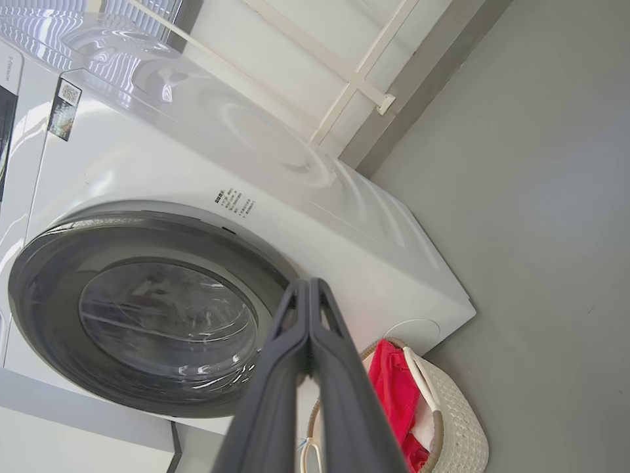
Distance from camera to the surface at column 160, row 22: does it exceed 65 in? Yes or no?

No.

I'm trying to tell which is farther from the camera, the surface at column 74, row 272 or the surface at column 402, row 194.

The surface at column 402, row 194.

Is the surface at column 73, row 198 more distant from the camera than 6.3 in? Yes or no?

Yes.

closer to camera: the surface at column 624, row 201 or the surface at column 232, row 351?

The surface at column 624, row 201.

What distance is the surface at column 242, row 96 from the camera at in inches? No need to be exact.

28 in.

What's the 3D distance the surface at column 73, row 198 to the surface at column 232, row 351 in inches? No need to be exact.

15 in.

